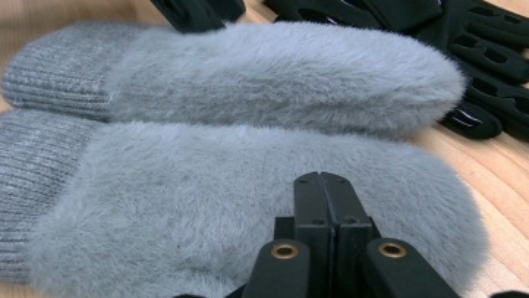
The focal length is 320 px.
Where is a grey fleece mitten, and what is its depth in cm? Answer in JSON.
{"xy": [328, 78], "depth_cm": 13.0}
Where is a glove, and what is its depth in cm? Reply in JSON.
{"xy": [481, 34], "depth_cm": 18.7}
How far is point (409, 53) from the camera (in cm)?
13.4
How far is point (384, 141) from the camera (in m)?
0.142
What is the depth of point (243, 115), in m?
0.154
